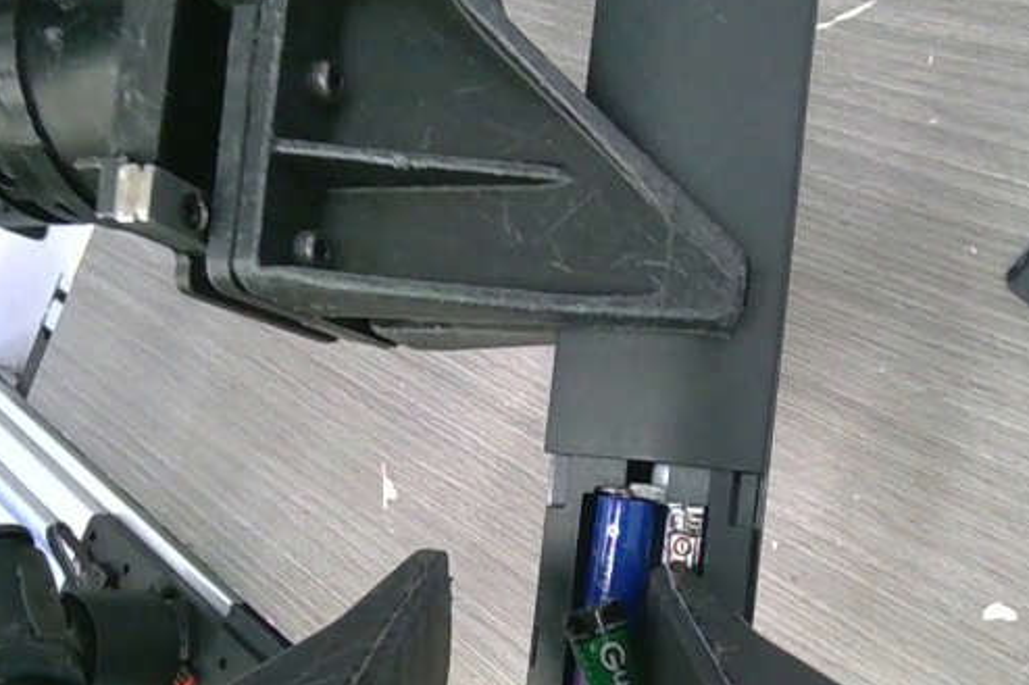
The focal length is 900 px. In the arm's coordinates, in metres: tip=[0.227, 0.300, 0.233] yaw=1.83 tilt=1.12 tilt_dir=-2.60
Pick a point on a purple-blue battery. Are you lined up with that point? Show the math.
Purple-blue battery: at (623, 515)
Spot straight below the gripper: (565, 579)
Gap right in the picture: about 0.012 m
Gap up in the picture: about 0.010 m
Picture right, in the arm's axes = (cos(yaw), sin(yaw)) = (cos(1.83), sin(1.83)) = (-0.256, 0.967)
Picture up, in the arm's axes = (-sin(yaw), cos(yaw)) = (-0.967, -0.256)
Move = gap right * picture right + gap up * picture up = 0.012 * (-0.256, 0.967) + 0.010 * (-0.967, -0.256) = (-0.013, 0.009) m
New position = tip + move = (0.227, 0.300) + (-0.013, 0.009) = (0.214, 0.309) m
Length of the move = sqrt((-0.013)^2 + 0.009^2) = 0.016 m
Lined up (within 0.02 m)? 0.016 < 0.02, so yes
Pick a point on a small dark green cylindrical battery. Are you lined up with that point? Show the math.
Small dark green cylindrical battery: at (600, 623)
Spot straight below the gripper: (565, 579)
Gap right in the picture: about 0.008 m
Gap up in the picture: about -0.007 m
Picture right, in the arm's axes = (cos(yaw), sin(yaw)) = (cos(1.83), sin(1.83)) = (-0.256, 0.967)
Picture up, in the arm's axes = (-sin(yaw), cos(yaw)) = (-0.967, -0.256)
Move = gap right * picture right + gap up * picture up = 0.008 * (-0.256, 0.967) + (-0.007) * (-0.967, -0.256) = (0.005, 0.010) m
New position = tip + move = (0.227, 0.300) + (0.005, 0.010) = (0.232, 0.310) m
Length of the move = sqrt(0.005^2 + 0.010^2) = 0.011 m
Lined up (within 0.02 m)? 0.011 < 0.02, so yes
